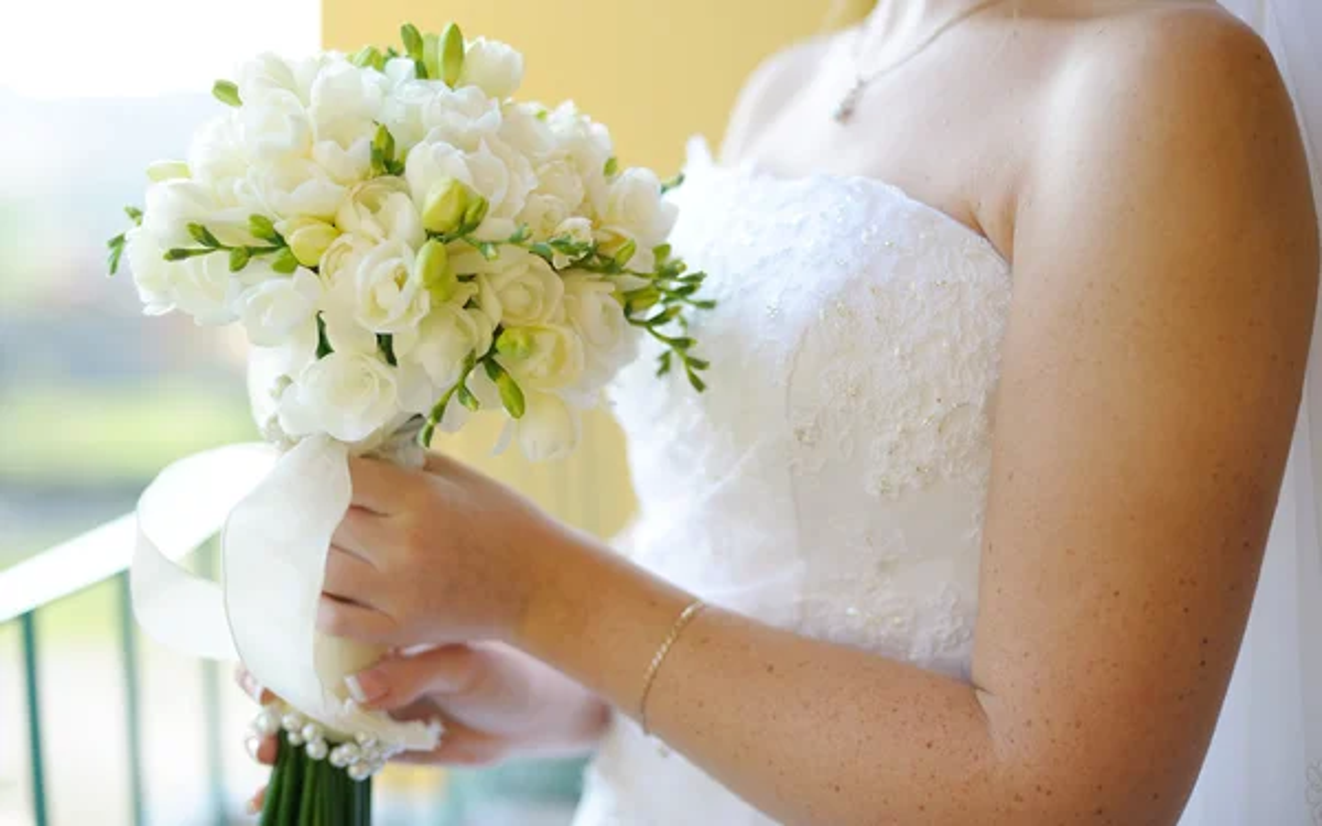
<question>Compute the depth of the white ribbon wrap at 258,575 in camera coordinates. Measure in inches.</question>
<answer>31 inches</answer>
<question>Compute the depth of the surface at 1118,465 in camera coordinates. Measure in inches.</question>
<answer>28 inches</answer>
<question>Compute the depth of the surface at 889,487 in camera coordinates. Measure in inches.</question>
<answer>33 inches</answer>
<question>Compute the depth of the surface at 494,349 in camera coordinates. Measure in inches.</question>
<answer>30 inches</answer>
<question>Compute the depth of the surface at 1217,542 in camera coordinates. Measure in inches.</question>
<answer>28 inches</answer>
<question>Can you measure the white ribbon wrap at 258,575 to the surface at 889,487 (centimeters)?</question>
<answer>27 centimeters</answer>
